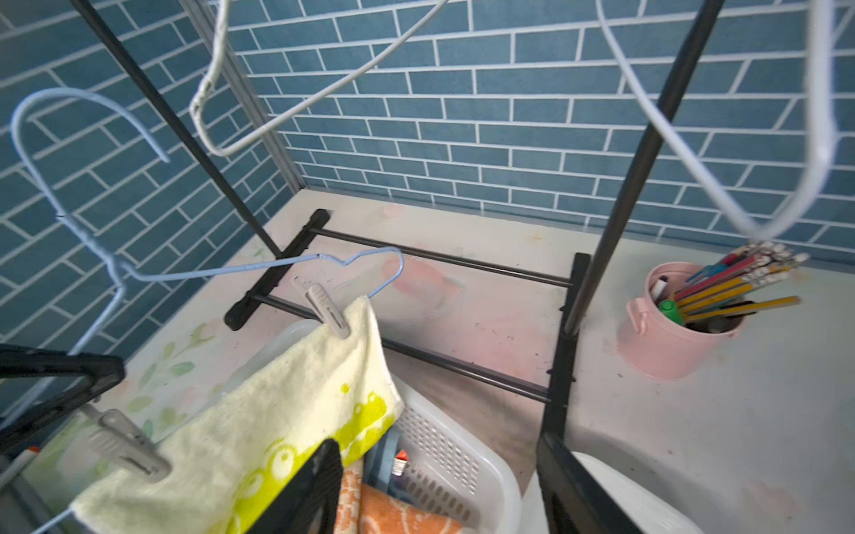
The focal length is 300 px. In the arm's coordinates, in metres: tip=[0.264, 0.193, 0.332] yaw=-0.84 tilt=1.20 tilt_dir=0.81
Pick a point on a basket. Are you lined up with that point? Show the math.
Basket: pixel (458, 479)
Spot straight below the gripper: (487, 532)
Offset right in the image ≈ -0.026 m
Offset up in the image ≈ 0.042 m
Image right, in the arm's axes = (cos(yaw), sin(yaw)) = (cos(-0.84), sin(-0.84)) = (0.667, -0.745)
Image up, in the arm's axes = (-sin(yaw), cos(yaw)) = (0.745, 0.667)
Move = offset right × image right + offset up × image up = -0.026 × (0.667, -0.745) + 0.042 × (0.745, 0.667) = (0.014, 0.047) m
Goal = tip + move = (0.264, 0.193) + (0.014, 0.047) = (0.278, 0.240) m
Length of the move = √(0.014² + 0.047²) = 0.049 m
Lined up (within 0.02 m)? 0.049 ≥ 0.02, so no
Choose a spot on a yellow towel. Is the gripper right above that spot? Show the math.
Yellow towel: pixel (322, 394)
Spot straight below the gripper: (487, 532)
Offset right in the image ≈ -0.152 m
Offset up in the image ≈ 0.097 m
Image right, in the arm's axes = (cos(yaw), sin(yaw)) = (cos(-0.84), sin(-0.84)) = (0.667, -0.745)
Image up, in the arm's axes = (-sin(yaw), cos(yaw)) = (0.745, 0.667)
Move = offset right × image right + offset up × image up = -0.152 × (0.667, -0.745) + 0.097 × (0.745, 0.667) = (-0.029, 0.178) m
Goal = tip + move = (0.264, 0.193) + (-0.029, 0.178) = (0.235, 0.371) m
Length of the move = √((-0.029)² + 0.178²) = 0.180 m
Lined up (within 0.02 m)? 0.180 ≥ 0.02, so no
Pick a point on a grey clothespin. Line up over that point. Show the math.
Grey clothespin: pixel (117, 440)
Spot straight below the gripper: (487, 532)
Offset right in the image ≈ -0.246 m
Offset up in the image ≈ 0.034 m
Image right, in the arm's axes = (cos(yaw), sin(yaw)) = (cos(-0.84), sin(-0.84)) = (0.667, -0.745)
Image up, in the arm's axes = (-sin(yaw), cos(yaw)) = (0.745, 0.667)
Move = offset right × image right + offset up × image up = -0.246 × (0.667, -0.745) + 0.034 × (0.745, 0.667) = (-0.139, 0.206) m
Goal = tip + move = (0.264, 0.193) + (-0.139, 0.206) = (0.125, 0.399) m
Length of the move = √((-0.139)² + 0.206²) = 0.249 m
Lined up before the move (within 0.02 m)? 0.249 ≥ 0.02, so no
